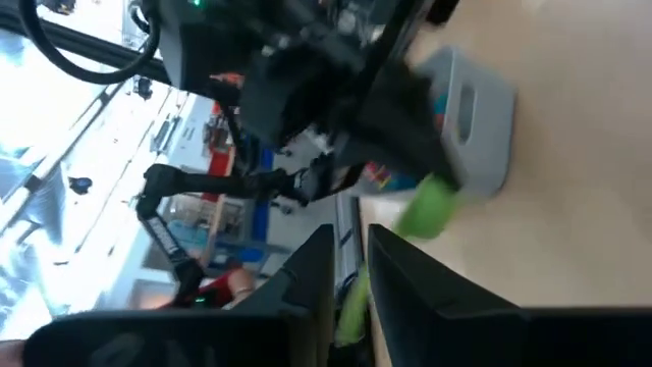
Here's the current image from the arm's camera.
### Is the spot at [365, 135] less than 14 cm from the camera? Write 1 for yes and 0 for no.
0

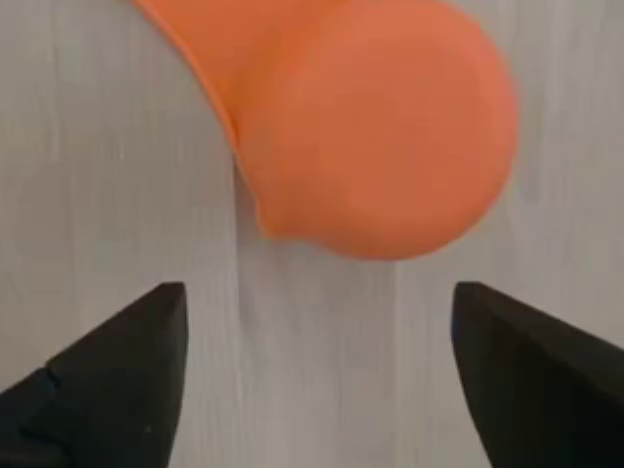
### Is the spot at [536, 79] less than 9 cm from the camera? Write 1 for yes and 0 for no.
0

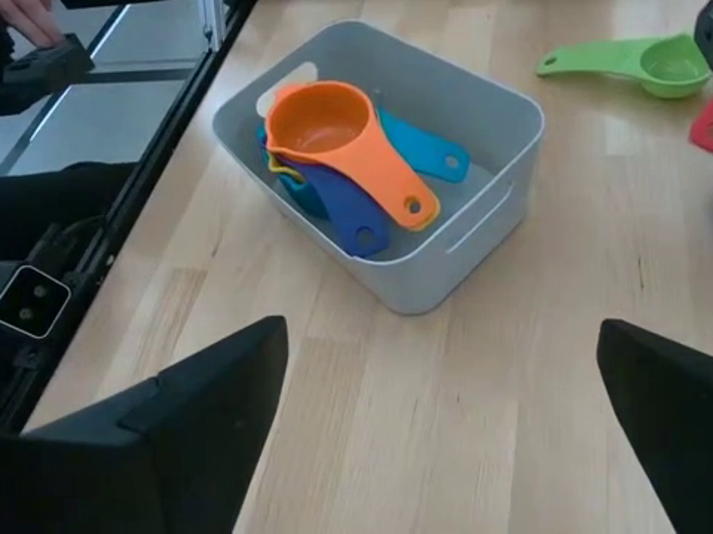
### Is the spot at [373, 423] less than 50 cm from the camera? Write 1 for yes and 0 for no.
1

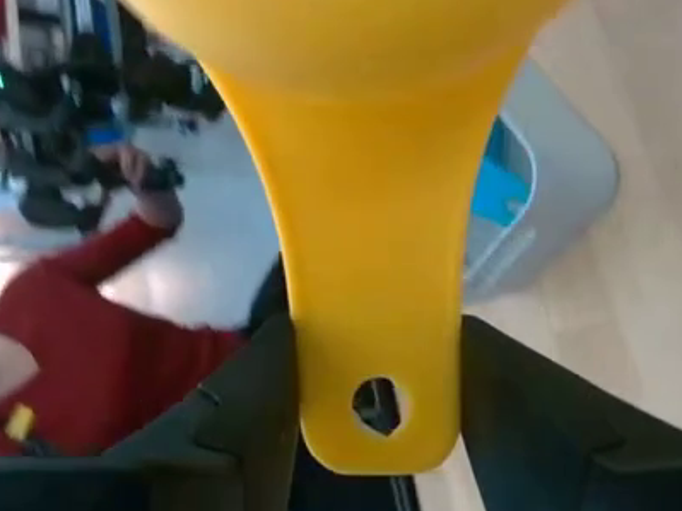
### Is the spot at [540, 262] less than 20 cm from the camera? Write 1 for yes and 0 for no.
0

